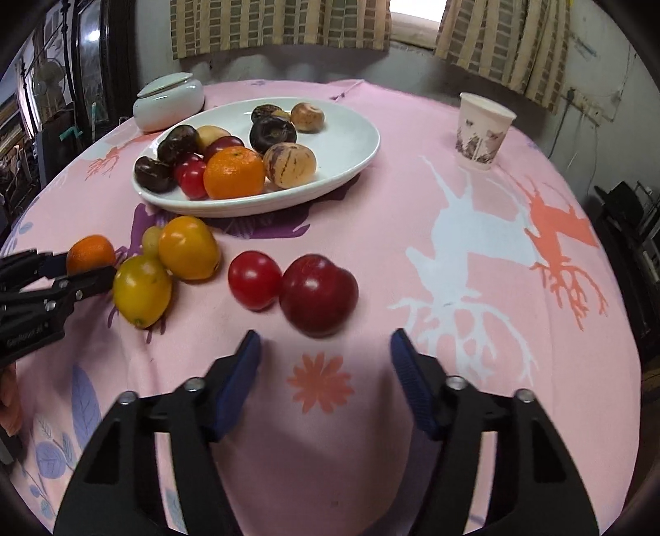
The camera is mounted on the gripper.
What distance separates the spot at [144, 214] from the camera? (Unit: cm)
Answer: Close to 17 centimetres.
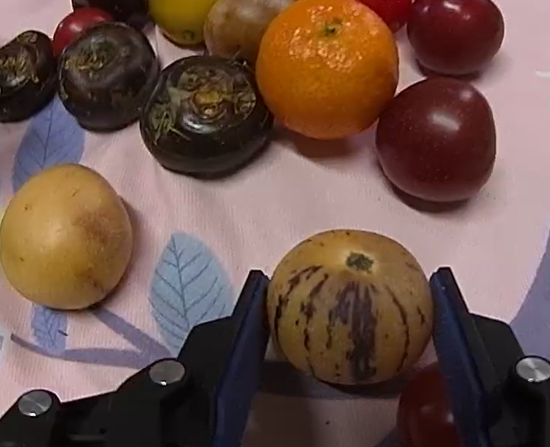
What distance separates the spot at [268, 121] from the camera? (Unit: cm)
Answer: Close to 16 centimetres.
